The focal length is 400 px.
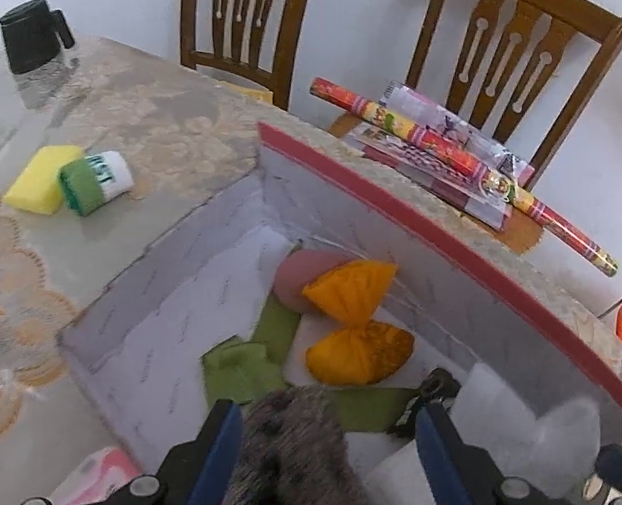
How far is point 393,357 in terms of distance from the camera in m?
0.212

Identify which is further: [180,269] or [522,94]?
[522,94]

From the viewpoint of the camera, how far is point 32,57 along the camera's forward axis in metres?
0.449

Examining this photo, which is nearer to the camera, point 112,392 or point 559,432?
point 559,432

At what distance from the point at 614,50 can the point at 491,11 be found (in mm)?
263

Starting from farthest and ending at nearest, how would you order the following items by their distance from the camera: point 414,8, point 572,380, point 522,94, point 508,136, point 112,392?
1. point 414,8
2. point 508,136
3. point 522,94
4. point 112,392
5. point 572,380

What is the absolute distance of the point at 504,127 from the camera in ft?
2.481

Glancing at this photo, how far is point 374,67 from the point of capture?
1.022 meters

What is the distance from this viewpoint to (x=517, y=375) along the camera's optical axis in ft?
0.648

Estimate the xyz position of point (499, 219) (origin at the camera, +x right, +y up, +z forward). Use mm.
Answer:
(358, 72, 699)

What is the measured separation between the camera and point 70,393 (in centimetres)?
20.5

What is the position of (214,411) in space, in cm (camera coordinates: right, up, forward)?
(-2.9, -4.6, 10.7)

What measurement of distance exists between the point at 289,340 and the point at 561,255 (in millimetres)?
1045

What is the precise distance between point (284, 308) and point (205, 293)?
5.3 cm

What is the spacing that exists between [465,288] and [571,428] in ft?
0.286

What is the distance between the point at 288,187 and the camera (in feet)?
0.797

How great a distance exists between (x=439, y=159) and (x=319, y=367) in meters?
0.687

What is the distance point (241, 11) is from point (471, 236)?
0.844 metres

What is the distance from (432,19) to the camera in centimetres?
70.2

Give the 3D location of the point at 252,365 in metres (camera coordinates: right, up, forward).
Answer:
(-0.032, -0.061, 0.209)

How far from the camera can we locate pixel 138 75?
0.432m

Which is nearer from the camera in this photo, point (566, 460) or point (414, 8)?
point (566, 460)

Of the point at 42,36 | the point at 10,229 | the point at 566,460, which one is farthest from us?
the point at 42,36
